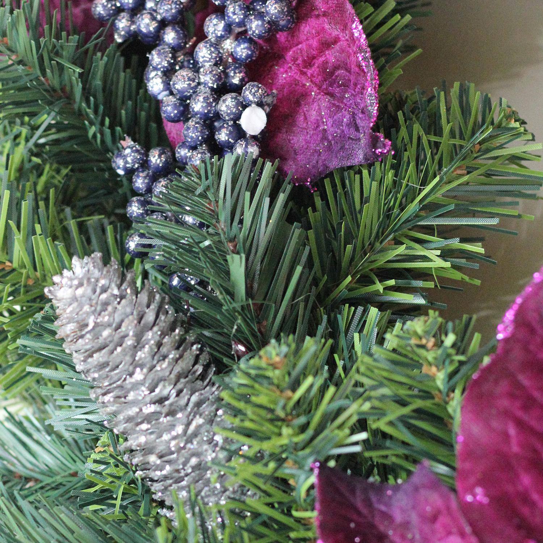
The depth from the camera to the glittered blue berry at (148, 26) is 33.7 centimetres.
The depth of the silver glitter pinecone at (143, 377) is 26.3 centimetres.
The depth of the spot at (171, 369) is 26.6 centimetres.
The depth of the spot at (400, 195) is 30.0 centimetres.
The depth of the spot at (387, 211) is 30.4 centimetres.
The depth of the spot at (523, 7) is 33.6 centimetres.
